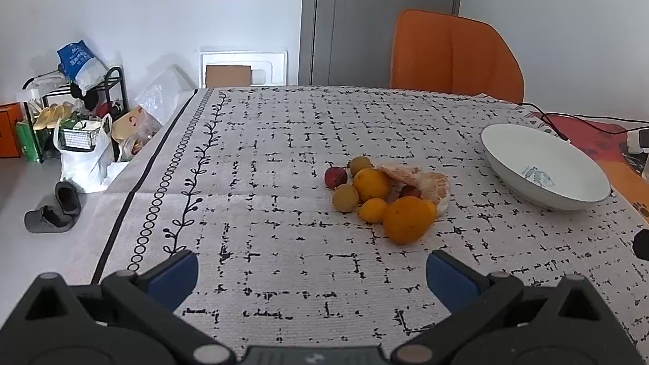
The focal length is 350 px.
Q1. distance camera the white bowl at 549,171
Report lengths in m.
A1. 0.424 m

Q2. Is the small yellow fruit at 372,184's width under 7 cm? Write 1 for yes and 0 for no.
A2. 1

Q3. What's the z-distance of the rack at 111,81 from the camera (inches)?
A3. 62.7 in

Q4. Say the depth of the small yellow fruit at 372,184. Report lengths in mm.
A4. 333 mm

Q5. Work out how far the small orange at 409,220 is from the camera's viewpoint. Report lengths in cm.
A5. 28.8 cm

